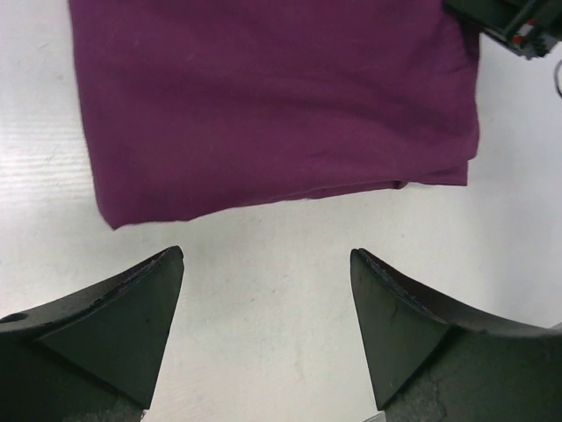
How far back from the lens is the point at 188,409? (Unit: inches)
about 12.7 inches

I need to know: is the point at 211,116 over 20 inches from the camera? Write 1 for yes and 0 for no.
0

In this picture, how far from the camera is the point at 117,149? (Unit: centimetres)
about 25.8 centimetres

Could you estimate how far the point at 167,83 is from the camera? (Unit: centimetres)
about 26.0 centimetres

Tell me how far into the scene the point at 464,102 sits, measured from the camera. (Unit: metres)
about 0.369 metres

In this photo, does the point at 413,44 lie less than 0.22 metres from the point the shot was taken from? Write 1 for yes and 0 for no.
0

